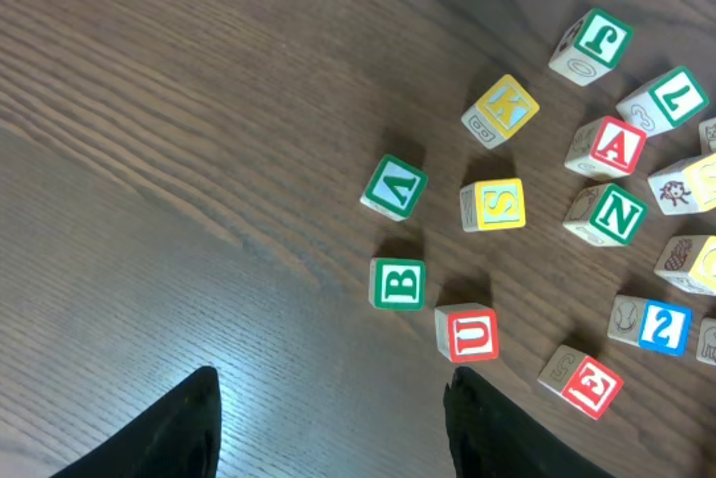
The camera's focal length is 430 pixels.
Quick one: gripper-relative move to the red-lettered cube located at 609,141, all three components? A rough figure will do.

7 inches to the right, then 0 inches up, then 8 inches forward.

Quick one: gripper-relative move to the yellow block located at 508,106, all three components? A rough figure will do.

4 inches to the right, then 1 inch up, then 8 inches forward.

